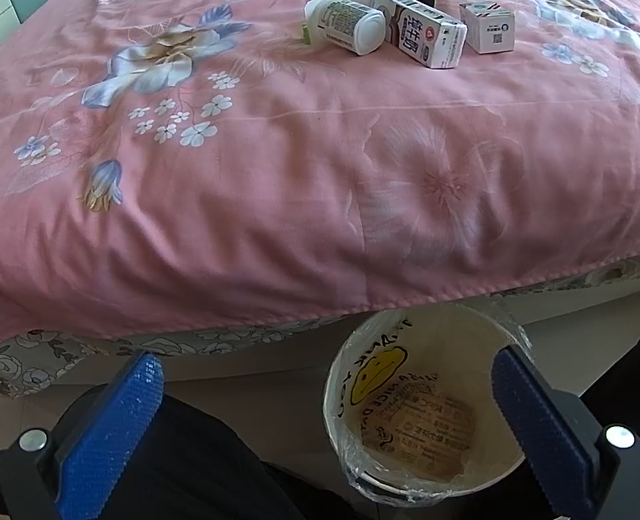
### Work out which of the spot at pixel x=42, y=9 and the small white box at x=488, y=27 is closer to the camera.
small white box at x=488, y=27

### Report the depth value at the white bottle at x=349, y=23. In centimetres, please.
34.3

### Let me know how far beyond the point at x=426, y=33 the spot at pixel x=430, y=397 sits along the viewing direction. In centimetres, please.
34.0

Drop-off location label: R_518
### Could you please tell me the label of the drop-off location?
R_518

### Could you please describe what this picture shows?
A gripper with two blue fingers is held in front of a bed with a pink floral cover, with a white bottle and small boxes on top and a lined bin on the floor below.

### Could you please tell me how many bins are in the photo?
One bin

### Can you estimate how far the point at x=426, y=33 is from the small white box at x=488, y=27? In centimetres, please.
7.6

